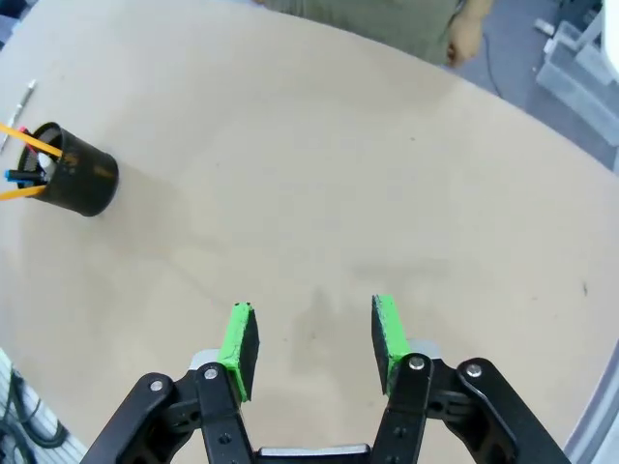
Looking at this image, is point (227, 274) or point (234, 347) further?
point (227, 274)

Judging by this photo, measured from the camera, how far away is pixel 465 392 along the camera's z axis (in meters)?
0.087

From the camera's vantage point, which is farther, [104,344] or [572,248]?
[104,344]

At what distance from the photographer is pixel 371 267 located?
1.028 ft

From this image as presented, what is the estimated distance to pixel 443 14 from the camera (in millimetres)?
423

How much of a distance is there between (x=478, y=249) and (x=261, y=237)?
205 millimetres

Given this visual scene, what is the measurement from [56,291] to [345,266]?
1.161 ft

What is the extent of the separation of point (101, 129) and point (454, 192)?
1.380 feet

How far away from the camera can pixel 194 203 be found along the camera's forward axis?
13.55 inches

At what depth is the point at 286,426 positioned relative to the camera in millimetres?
302

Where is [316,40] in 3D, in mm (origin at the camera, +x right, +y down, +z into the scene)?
(7, -228, 355)

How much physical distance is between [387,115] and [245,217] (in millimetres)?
174

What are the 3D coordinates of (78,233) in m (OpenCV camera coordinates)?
(-0.280, -0.008, 0.360)

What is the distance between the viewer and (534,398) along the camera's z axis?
0.896 ft

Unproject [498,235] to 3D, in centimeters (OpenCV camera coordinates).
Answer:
(17.9, -0.4, 30.1)

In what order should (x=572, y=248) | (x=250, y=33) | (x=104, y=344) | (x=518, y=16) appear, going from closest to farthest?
(x=572, y=248)
(x=104, y=344)
(x=250, y=33)
(x=518, y=16)

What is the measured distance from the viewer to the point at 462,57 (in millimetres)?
498

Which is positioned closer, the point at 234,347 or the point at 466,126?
the point at 234,347

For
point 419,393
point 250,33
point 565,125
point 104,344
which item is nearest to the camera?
point 419,393

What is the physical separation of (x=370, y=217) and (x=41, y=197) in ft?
1.086

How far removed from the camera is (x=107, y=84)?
38.9cm

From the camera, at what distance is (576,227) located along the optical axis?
290 mm

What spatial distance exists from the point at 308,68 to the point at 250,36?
0.091m
